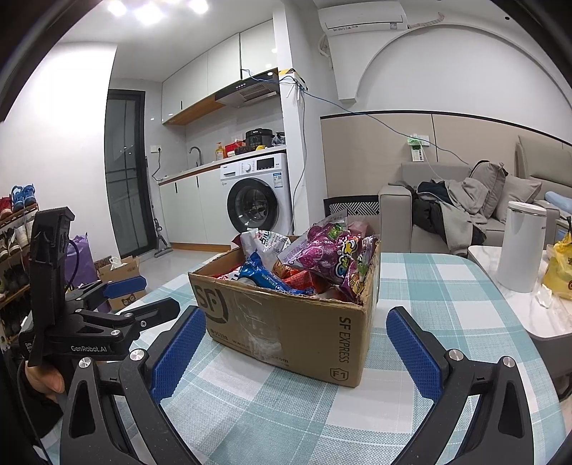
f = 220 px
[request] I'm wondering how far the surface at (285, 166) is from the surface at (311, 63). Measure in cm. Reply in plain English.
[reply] Straight-line distance, the surface at (311, 63) to the surface at (285, 166): 107.6 cm.
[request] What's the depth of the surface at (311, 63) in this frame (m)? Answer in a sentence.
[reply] Looking through the camera, the surface at (311, 63) is about 1.428 m away.
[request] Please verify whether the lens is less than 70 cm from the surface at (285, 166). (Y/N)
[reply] N.
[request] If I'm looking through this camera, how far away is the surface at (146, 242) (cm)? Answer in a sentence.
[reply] The surface at (146, 242) has a depth from the camera of 205.4 cm.
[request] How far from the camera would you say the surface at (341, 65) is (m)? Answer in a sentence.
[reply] The range from the camera to the surface at (341, 65) is 1.460 m.
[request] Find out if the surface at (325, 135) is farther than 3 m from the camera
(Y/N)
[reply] N.
